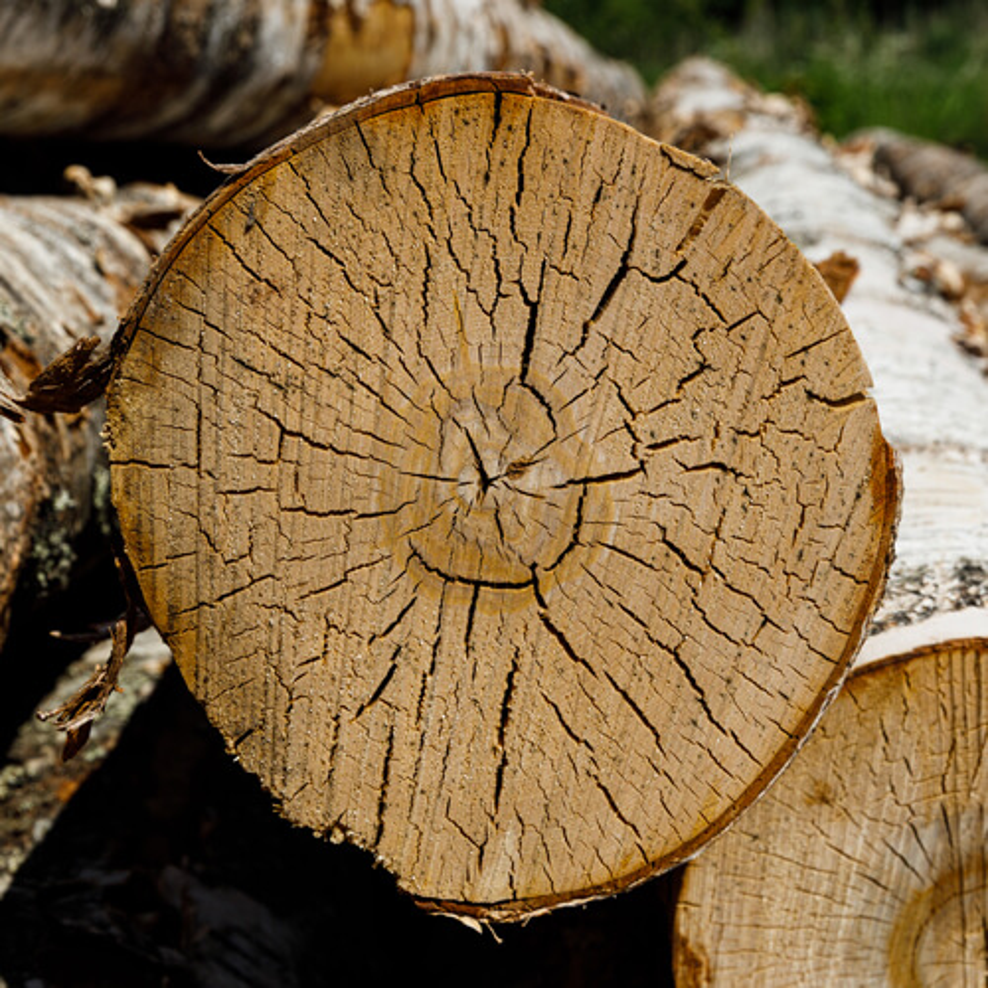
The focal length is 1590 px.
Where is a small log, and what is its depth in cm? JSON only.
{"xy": [500, 491], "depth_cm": 48.5}
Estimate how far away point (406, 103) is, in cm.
46.3
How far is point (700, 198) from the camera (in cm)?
47.0
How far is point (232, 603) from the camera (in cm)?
49.7
